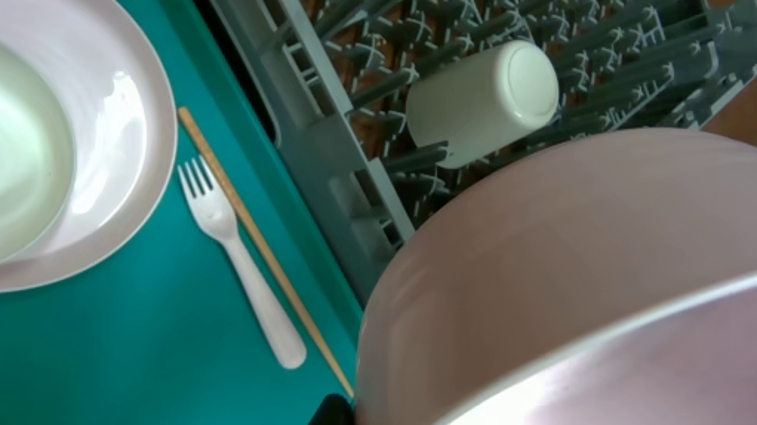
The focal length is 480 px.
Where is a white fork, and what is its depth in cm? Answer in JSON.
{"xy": [209, 203], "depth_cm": 31.7}
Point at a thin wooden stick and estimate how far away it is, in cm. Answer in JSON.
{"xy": [185, 117], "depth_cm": 30.9}
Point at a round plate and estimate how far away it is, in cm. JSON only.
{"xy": [54, 18], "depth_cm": 27.2}
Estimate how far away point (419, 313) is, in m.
0.080
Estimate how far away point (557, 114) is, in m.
0.463
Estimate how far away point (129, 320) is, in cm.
29.9
